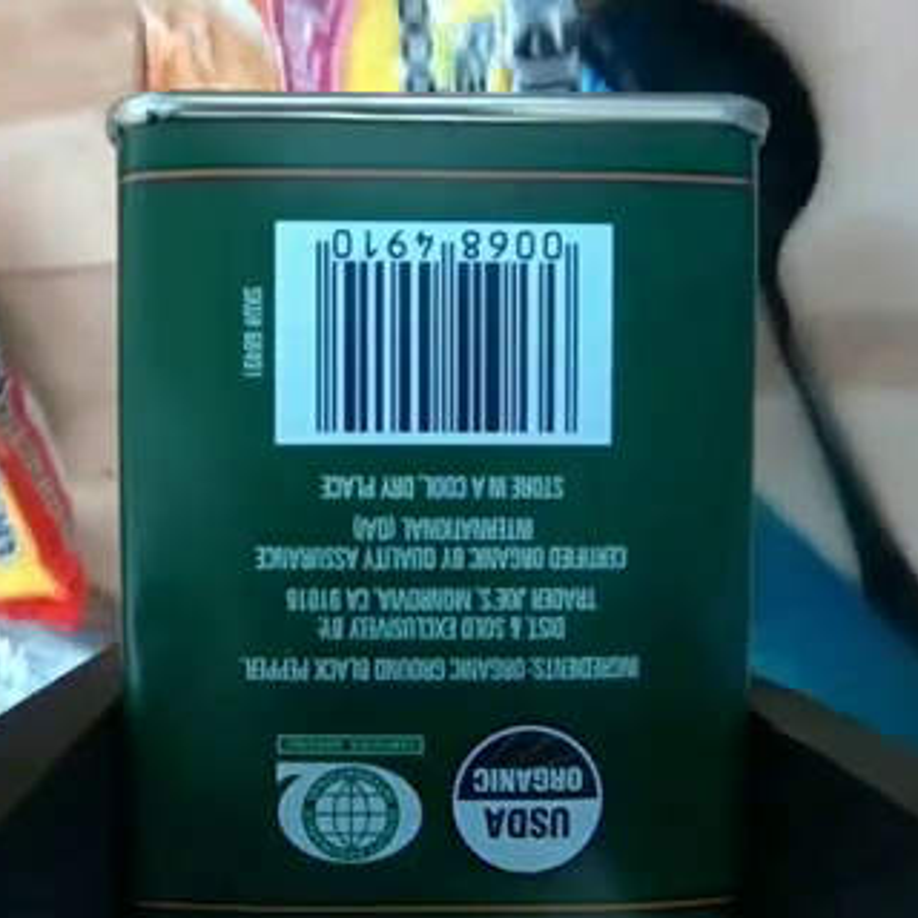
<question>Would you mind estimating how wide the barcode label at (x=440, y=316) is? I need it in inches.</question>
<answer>0.7 inches</answer>
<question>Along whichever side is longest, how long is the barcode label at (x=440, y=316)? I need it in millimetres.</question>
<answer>28 millimetres</answer>
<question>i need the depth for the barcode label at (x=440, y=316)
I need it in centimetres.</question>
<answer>7.8 centimetres</answer>
